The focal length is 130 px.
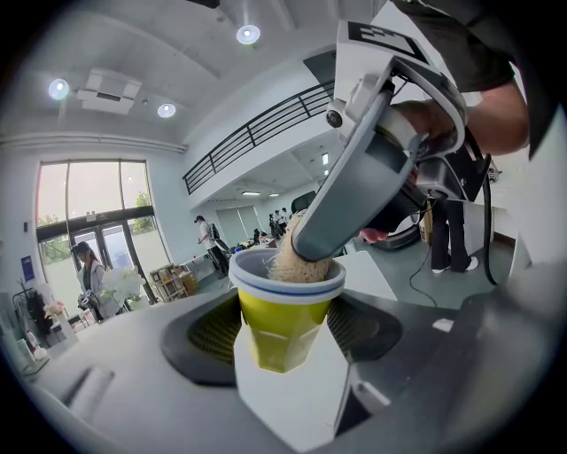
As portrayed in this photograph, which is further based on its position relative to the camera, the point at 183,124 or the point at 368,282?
the point at 183,124

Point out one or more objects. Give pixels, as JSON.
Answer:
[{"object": "yellow cup", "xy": [284, 310]}]

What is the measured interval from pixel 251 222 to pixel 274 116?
5.374 meters

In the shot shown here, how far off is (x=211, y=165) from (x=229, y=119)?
4.951ft

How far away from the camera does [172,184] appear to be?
146.58 inches

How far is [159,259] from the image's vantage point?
3.020 m

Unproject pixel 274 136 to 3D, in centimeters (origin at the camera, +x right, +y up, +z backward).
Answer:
(-17.7, 203.8, -276.3)

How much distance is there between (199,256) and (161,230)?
54.71 inches

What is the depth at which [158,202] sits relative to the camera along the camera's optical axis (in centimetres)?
318.8

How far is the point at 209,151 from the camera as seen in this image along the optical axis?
3.652 m

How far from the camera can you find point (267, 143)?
2.843 metres

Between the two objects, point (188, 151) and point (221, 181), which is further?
point (188, 151)

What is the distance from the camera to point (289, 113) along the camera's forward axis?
2.669 m

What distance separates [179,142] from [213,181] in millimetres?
2741

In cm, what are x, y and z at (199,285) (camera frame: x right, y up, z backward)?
(-225.5, -167.4, -315.7)

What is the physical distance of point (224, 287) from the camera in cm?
264.1

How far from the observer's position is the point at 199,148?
3777 mm

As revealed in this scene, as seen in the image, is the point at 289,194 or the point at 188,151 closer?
the point at 188,151
